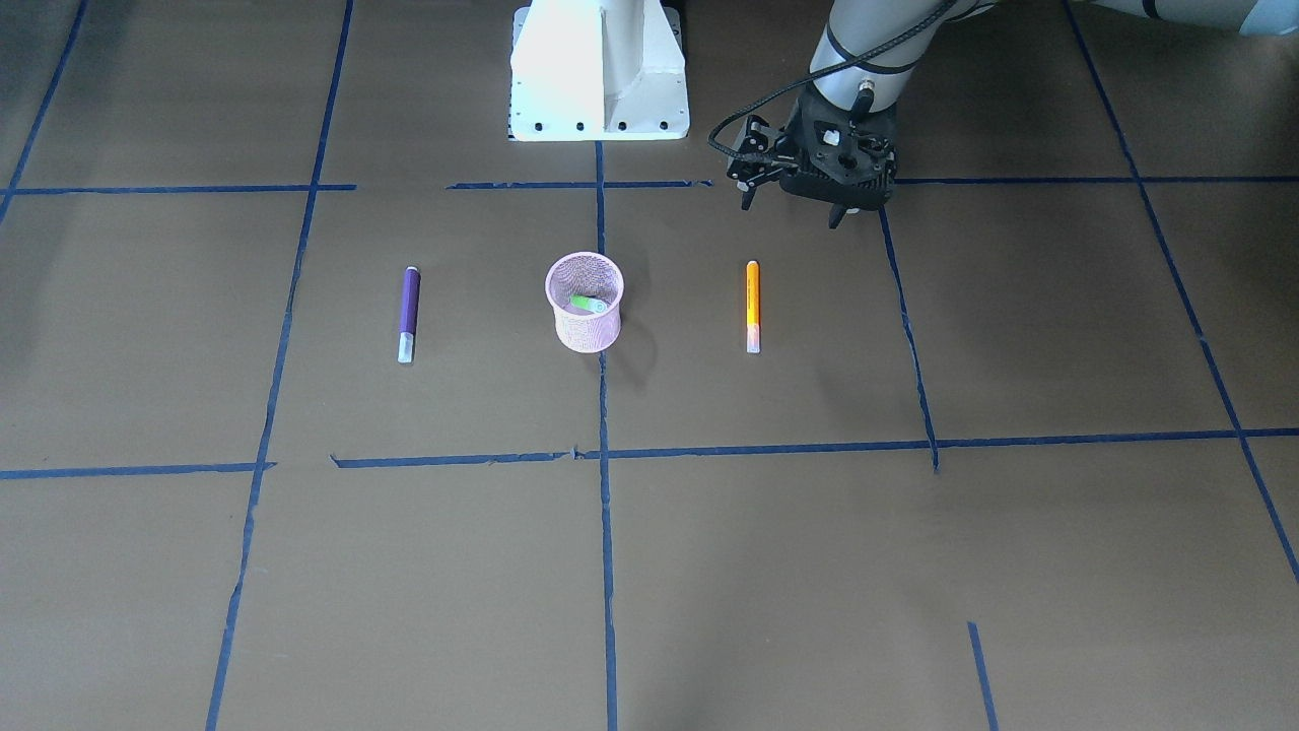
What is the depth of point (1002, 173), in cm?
103.6
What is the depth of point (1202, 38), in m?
1.19
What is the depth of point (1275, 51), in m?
1.18
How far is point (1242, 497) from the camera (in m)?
0.85
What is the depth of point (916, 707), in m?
0.73
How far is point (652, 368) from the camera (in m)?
0.88
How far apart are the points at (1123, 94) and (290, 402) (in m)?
1.31
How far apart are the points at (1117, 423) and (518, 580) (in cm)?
75.9
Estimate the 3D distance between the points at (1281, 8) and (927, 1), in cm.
46.0
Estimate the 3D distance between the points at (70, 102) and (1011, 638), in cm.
142.9
